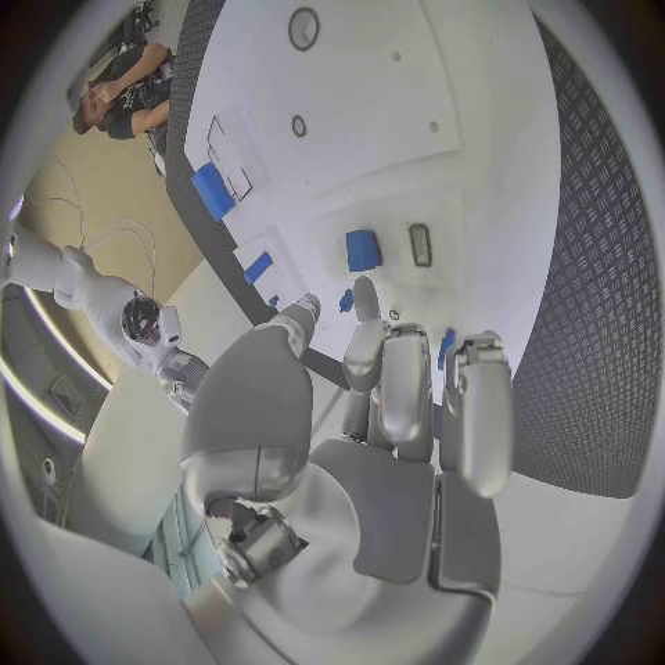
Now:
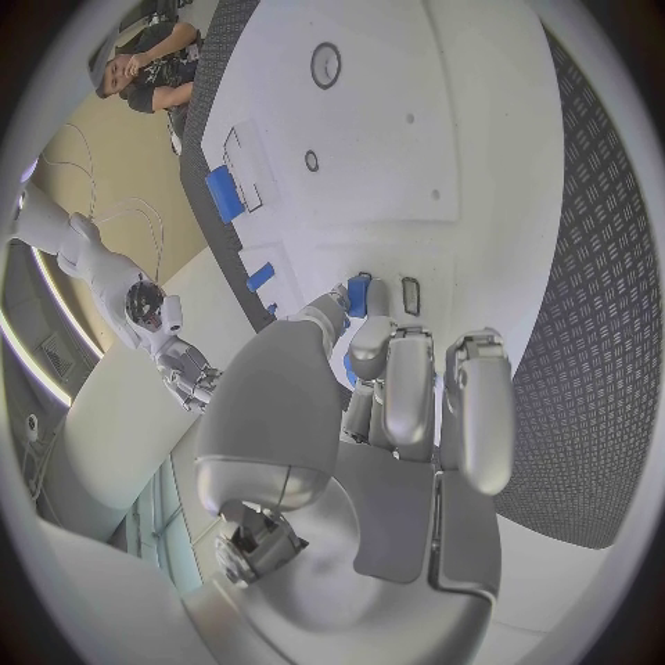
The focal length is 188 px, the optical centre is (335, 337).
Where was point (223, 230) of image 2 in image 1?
[215, 230]
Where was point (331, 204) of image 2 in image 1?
[324, 166]
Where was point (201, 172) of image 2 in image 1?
[187, 175]
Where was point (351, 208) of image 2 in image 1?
[345, 164]
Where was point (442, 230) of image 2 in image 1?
[445, 165]
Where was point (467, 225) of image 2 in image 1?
[470, 153]
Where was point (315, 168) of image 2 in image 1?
[303, 133]
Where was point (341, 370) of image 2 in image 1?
hidden
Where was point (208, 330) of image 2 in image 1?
[213, 342]
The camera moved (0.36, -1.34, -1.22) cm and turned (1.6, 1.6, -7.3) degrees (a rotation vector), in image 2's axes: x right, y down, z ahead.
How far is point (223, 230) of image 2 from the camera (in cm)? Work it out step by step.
In image 1: (215, 230)
Lens distortion: too large to triangulate
Depth ≈ 36.6 cm
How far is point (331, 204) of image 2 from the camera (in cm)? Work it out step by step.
In image 1: (324, 166)
Lens distortion: too large to triangulate
Depth ≈ 12.0 cm
